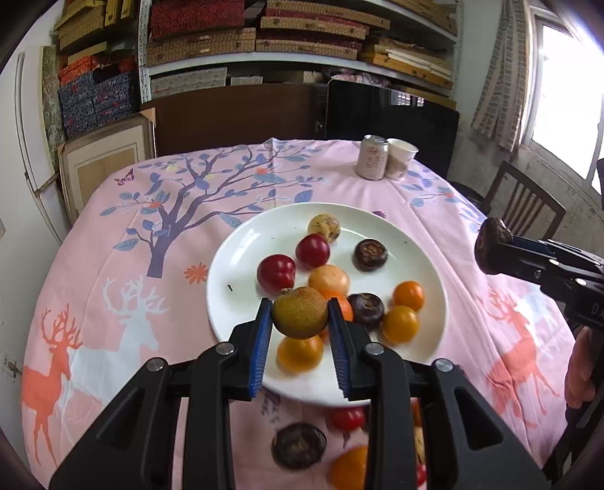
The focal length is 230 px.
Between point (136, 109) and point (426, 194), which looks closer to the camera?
point (426, 194)

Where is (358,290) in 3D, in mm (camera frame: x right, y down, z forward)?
(68, 48, 255)

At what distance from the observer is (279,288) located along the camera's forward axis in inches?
8.79

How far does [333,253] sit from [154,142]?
42.21 inches

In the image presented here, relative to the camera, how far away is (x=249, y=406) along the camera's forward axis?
16.3cm

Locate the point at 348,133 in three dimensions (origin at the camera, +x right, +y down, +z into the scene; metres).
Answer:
(0.261, -0.602, 1.098)

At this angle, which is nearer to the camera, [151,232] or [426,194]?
[151,232]

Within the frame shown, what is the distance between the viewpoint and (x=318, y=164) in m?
0.511

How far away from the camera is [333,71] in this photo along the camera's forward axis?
1.020m

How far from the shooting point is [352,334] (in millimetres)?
89

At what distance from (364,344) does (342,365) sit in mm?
13

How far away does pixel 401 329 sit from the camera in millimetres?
188

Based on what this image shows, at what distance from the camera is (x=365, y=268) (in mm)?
271

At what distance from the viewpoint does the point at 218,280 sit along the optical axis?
22.5 centimetres

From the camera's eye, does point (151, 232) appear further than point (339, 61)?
No

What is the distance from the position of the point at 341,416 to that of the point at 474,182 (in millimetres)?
1738

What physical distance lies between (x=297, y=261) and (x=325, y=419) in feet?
0.590

